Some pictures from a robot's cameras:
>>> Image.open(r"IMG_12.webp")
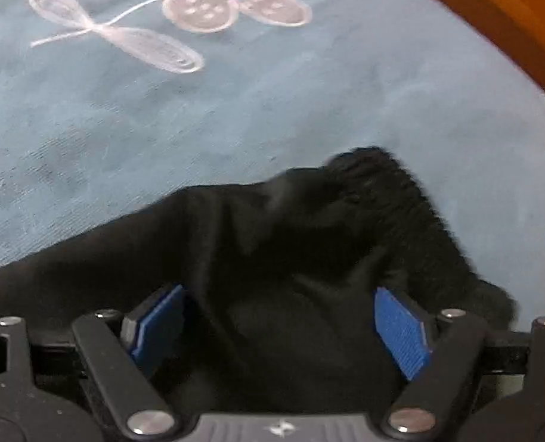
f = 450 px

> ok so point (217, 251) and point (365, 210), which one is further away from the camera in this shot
point (365, 210)
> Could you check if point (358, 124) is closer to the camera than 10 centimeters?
Nope.
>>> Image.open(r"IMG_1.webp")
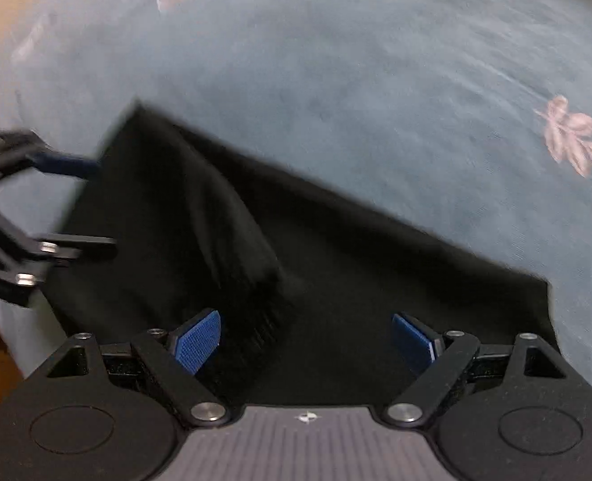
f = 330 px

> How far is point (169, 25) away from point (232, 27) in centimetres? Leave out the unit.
9.6
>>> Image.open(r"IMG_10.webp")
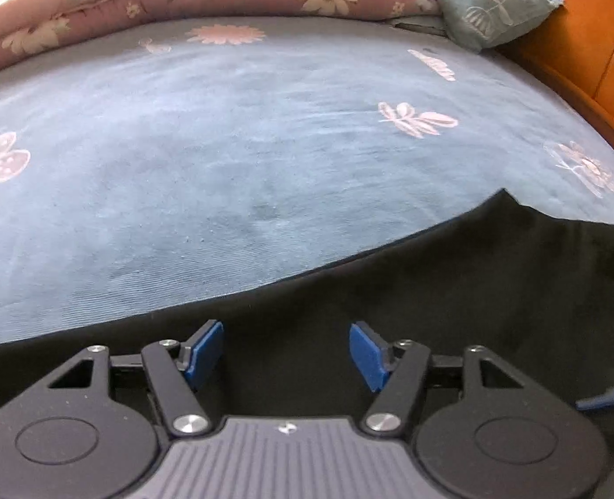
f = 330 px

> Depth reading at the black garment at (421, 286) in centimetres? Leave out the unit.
20.6
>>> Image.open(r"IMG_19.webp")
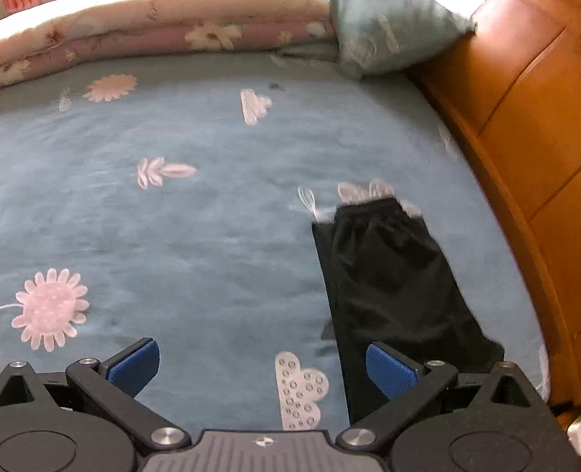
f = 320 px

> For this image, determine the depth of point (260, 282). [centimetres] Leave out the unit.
46.1
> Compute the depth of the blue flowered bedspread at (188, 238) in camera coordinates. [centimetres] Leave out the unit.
48.4
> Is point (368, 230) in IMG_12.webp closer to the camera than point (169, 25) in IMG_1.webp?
Yep.
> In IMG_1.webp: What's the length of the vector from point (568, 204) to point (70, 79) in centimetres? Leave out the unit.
58.5
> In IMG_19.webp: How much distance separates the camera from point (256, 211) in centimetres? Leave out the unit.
53.1
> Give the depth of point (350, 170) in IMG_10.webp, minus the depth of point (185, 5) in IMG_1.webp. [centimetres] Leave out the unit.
-5.2
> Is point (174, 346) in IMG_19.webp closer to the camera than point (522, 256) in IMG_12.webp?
Nope.
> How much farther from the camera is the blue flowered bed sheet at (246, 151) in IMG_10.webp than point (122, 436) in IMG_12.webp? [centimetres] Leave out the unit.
21.5
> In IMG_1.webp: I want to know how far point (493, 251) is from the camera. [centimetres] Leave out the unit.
20.8
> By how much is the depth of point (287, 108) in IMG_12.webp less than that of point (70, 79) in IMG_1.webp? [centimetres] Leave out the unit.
7.1
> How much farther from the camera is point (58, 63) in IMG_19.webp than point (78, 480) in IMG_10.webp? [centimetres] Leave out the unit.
67.8
